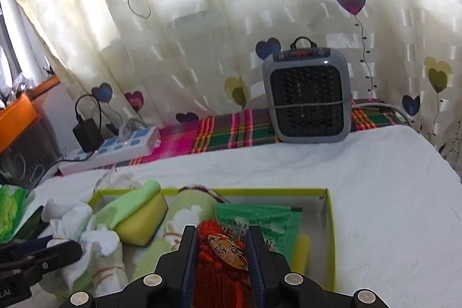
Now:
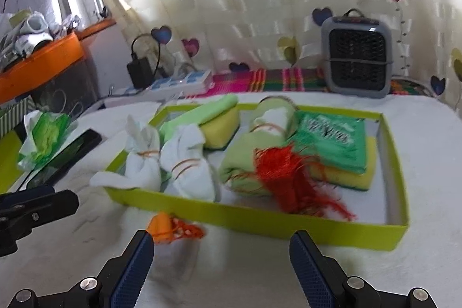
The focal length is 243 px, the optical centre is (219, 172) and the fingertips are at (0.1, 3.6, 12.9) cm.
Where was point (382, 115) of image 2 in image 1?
[327, 191]
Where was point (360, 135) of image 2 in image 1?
[291, 234]
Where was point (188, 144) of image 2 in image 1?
[102, 253]
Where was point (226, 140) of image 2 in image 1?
[148, 236]
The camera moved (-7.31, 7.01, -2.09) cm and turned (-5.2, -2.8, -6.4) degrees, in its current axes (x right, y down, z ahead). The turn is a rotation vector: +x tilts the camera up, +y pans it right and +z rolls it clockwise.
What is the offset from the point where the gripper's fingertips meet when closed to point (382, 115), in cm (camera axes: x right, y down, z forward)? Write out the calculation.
Same point in image 1: (327, 191)
Lens distortion: too large to triangulate
Depth ≈ 21.1 cm
Right of the camera ≈ 17.4 cm
Down from the camera ≈ -6.0 cm
From the fingertips = (right, down, depth) - fingertips = (17.4, -6.0, 21.1) - (0.1, 3.6, 12.9) = (17.3, -9.6, 8.2) cm
Between the fingers? no
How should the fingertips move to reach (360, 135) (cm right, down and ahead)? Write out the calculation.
Same point in image 1: (291, 234)
Lens distortion: too large to triangulate
Depth ≈ 19.1 cm
Right of the camera ≈ 12.8 cm
Down from the camera ≈ -3.3 cm
From the fingertips = (right, down, depth) - fingertips = (12.8, -3.3, 19.1) - (0.1, 3.6, 12.9) = (12.7, -6.9, 6.2) cm
Between the fingers? no
